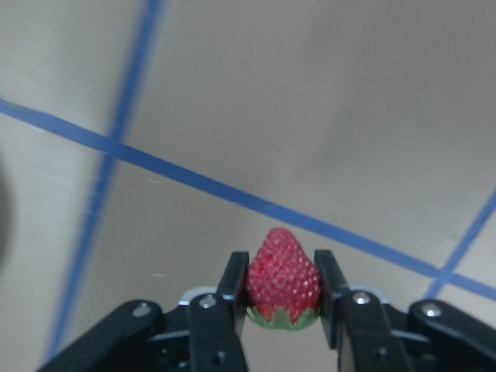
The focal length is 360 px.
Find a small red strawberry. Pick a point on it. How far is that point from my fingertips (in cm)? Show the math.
Where the fingertips would meet: pixel (280, 272), depth ≈ 15.9 cm
Small red strawberry: pixel (283, 283), depth ≈ 13.4 cm
Forward = object depth − fingertip depth = 13.4 − 15.9 = -2.5 cm
Right of the fingertips ≈ -0.1 cm
Down from the fingertips ≈ -0.2 cm
Distance = √(forward² + right² + down²) = √((-2.5)² + (-0.1)² + (-0.2)²) = 2.5 cm
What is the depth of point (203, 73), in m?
0.202
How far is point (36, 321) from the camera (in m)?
0.248
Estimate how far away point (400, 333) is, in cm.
10.3
